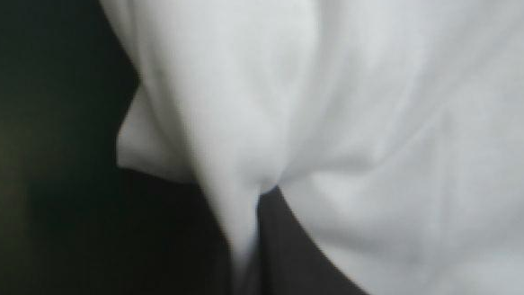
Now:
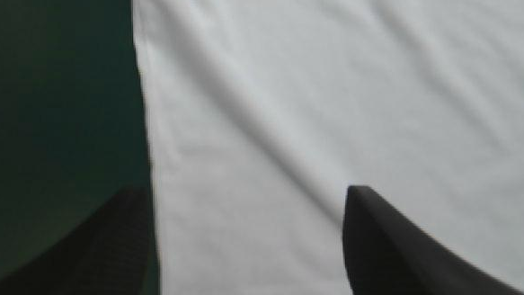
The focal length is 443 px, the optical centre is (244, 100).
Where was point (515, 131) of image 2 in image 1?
out of view
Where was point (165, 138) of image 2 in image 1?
out of view
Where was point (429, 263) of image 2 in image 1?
on the gripper
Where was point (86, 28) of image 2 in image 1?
out of view
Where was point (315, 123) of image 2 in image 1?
out of view
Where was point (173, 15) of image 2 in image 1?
out of view
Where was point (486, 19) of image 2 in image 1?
out of view
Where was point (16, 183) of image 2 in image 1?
out of view
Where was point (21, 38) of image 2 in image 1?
out of view
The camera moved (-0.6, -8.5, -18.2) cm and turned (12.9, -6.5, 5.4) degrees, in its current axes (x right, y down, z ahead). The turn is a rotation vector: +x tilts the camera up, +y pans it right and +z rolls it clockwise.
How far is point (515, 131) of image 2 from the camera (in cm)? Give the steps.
In image 1: out of view, so can't triangulate
Depth ≈ 31.7 cm
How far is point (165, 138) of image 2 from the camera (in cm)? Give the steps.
In image 1: out of view, so can't triangulate
Depth ≈ 32.0 cm
